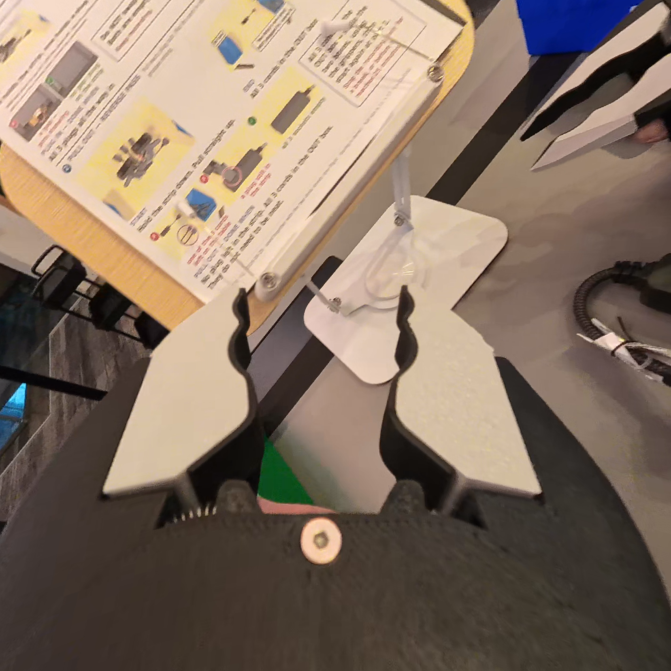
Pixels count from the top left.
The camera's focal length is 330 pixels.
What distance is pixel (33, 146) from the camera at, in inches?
That's 8.8 in.
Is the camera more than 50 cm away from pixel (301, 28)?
no
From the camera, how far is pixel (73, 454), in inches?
Estimated at 2.5 in.
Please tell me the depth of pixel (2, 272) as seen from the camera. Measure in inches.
About 134.4 in.
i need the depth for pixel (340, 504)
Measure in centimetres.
Depth: 32.4 cm.
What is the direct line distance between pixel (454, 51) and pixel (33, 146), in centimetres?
roughly 32.6 cm
